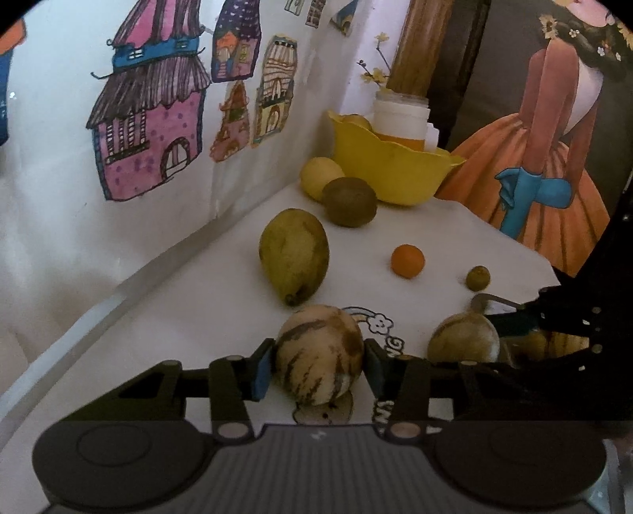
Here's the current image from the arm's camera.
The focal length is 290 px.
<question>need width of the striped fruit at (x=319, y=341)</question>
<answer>roughly 4.1 centimeters</answer>
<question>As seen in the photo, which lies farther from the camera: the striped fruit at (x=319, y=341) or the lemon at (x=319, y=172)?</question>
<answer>the lemon</answer>
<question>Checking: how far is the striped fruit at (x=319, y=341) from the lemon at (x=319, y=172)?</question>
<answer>roughly 25.3 centimeters</answer>
